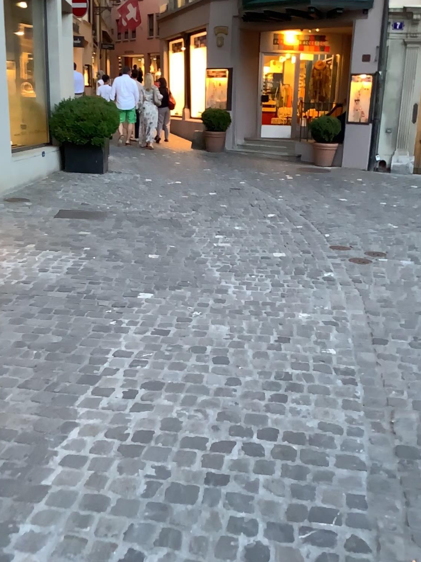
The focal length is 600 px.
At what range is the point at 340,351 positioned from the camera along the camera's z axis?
3228 millimetres

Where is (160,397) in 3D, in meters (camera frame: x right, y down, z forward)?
(-0.22, 0.51, 2.67)

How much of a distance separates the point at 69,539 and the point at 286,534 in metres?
0.64

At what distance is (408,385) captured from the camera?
285 cm

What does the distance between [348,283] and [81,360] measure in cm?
225

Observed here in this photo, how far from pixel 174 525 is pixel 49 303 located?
84.6 inches

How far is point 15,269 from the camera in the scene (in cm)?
441

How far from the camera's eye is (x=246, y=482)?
2103mm

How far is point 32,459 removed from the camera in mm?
2188

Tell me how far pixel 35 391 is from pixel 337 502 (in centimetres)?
137

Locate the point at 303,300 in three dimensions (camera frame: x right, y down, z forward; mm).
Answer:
(622, 130, 4038)

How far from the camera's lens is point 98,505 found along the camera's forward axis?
1961 mm

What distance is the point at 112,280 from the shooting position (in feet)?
14.0

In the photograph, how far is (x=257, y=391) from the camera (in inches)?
108

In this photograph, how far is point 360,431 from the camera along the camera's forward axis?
2448mm

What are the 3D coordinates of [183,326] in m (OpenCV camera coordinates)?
(-0.15, 0.26, 3.49)

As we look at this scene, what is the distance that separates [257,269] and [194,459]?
2.64 meters
